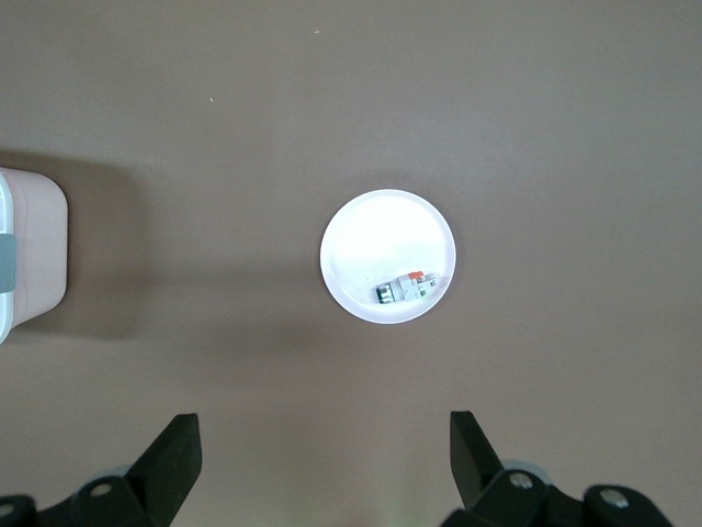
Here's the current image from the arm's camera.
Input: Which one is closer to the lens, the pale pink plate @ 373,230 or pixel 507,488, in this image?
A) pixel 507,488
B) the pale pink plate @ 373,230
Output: A
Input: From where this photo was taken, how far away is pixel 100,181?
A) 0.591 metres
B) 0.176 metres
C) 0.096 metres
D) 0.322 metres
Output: A
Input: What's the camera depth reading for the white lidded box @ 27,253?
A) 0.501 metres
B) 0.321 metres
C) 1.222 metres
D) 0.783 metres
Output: A
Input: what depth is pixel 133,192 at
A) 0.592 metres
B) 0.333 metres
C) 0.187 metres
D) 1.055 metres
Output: A
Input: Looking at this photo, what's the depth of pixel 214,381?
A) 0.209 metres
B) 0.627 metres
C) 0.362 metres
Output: B
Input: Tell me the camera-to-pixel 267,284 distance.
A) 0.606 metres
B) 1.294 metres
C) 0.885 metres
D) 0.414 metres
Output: A
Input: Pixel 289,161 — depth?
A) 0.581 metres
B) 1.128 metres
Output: A
